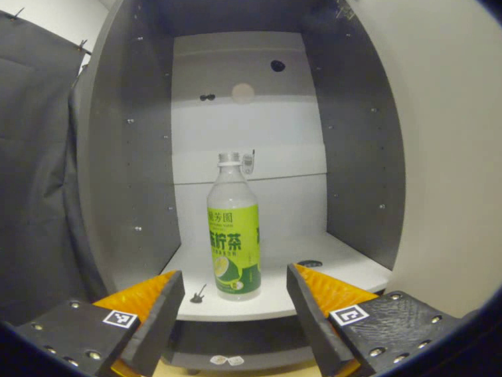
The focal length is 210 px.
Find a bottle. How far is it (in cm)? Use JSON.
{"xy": [232, 200], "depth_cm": 24.8}
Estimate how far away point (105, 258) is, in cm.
17.8
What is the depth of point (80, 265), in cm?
69.7
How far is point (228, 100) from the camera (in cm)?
51.1
